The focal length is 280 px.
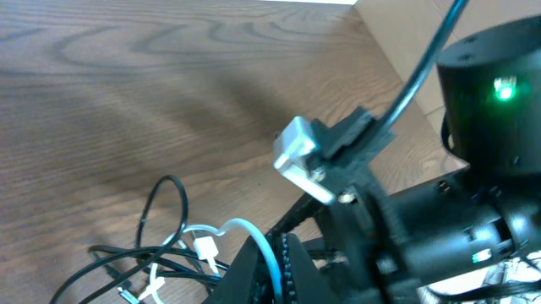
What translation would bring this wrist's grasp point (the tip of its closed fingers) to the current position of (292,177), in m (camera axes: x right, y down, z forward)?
(0.011, -0.021, 0.040)

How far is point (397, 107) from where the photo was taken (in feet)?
0.405

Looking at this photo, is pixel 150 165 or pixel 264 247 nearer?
pixel 264 247

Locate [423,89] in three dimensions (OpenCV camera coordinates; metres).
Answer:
(0.432, -0.182, 0.783)

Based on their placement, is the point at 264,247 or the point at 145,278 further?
the point at 145,278

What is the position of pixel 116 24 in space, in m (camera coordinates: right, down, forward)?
(-0.234, -0.192, 0.408)

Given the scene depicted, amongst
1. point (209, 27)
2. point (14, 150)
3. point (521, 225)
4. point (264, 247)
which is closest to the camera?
point (264, 247)

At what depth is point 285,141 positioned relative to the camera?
0.469 feet

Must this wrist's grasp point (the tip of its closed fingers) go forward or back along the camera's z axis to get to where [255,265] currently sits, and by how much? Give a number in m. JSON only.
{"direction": "back", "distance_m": 0.025}

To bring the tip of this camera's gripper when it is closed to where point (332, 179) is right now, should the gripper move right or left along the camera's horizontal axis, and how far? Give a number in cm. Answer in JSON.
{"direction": "right", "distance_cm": 3.0}

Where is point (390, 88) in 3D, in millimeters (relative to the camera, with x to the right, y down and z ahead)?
(329, -179, 759)

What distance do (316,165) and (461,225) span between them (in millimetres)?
86

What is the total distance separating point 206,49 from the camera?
1.569 ft

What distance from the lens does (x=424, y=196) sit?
0.159 metres

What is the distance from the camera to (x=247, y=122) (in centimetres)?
46.1

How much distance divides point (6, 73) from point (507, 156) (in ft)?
1.525

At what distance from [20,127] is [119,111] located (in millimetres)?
101

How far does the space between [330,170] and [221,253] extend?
274mm

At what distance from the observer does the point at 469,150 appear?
13.7cm

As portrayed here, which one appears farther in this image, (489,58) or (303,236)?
(303,236)

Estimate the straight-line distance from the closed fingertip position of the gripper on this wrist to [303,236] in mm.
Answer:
351

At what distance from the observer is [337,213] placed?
0.166 meters

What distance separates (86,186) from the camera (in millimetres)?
309

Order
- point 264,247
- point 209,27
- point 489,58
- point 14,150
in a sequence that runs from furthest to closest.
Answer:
1. point 209,27
2. point 14,150
3. point 489,58
4. point 264,247

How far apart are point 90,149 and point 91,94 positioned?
7.7 centimetres

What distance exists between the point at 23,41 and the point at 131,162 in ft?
0.649

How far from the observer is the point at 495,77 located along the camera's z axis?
11.2cm
